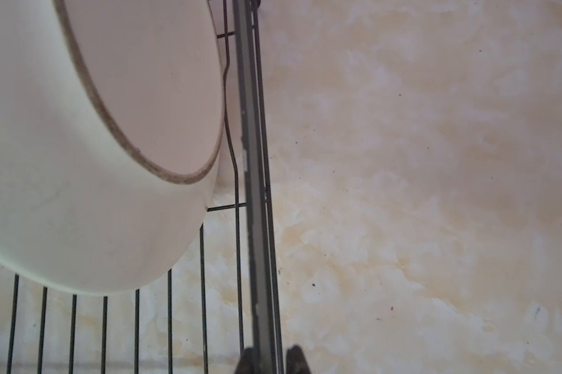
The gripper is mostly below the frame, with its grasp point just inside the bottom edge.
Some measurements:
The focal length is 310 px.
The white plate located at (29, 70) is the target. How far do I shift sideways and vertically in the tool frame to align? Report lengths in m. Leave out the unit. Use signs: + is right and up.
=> -0.059, 0.079
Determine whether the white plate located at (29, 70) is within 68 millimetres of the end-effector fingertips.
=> No.
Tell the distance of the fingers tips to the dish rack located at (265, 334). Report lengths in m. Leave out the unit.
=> 0.024
